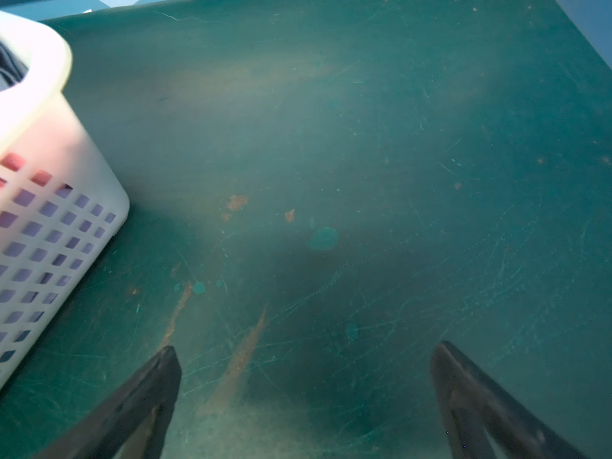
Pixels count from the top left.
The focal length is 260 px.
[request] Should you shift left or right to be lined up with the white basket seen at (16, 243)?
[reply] From what I can see, left.
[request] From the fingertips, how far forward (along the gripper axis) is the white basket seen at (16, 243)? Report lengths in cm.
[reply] Around 4.6 cm to go.
